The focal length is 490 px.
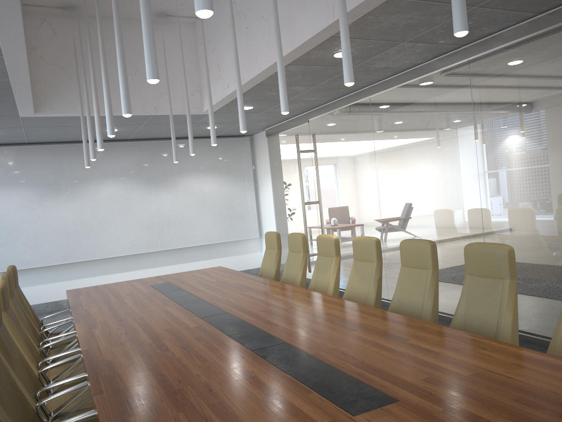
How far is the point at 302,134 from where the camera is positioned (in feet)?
32.1

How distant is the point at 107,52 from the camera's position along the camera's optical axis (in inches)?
303

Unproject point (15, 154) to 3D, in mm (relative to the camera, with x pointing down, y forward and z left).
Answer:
(-1140, 9765, 5324)

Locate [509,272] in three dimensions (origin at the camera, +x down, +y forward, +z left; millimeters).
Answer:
(448, 3560, -1668)

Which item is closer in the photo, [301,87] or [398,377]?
[398,377]

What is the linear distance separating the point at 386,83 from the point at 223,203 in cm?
556

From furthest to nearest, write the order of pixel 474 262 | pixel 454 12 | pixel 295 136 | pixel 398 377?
pixel 295 136 → pixel 474 262 → pixel 398 377 → pixel 454 12

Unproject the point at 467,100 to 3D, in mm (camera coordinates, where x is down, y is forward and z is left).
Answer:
(-1351, 5947, -2283)

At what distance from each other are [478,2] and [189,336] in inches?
153

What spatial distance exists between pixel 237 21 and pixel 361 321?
4.62 meters

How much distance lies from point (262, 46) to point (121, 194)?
590cm

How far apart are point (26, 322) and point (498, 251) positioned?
15.3ft

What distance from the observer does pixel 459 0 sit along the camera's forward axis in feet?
7.86

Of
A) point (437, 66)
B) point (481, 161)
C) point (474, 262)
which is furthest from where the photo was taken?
point (437, 66)

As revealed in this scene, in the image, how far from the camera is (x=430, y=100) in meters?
6.51

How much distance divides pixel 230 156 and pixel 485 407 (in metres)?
10.0

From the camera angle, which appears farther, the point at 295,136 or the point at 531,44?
the point at 295,136

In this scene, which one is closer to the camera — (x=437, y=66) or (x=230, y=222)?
(x=437, y=66)

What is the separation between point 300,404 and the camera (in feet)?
7.81

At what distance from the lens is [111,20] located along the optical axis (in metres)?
7.73

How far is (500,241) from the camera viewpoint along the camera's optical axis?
225 inches

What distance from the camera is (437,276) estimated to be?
4272 mm

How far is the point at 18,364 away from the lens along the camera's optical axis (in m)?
3.72
